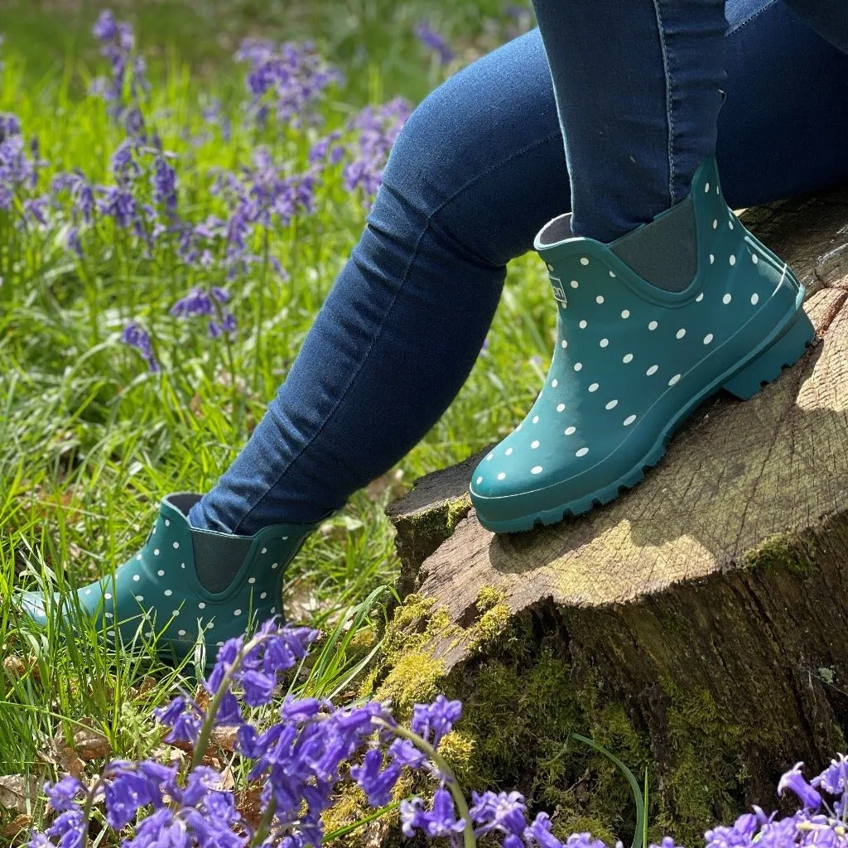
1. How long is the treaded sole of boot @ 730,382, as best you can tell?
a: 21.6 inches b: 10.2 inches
b
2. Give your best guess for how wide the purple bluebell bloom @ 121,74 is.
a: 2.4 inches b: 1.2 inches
a
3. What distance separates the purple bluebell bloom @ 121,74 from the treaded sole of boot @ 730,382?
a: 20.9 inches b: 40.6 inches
b
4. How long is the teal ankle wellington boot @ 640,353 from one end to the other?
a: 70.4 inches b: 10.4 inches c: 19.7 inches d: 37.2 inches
b
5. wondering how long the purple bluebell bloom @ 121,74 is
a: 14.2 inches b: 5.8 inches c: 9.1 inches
b
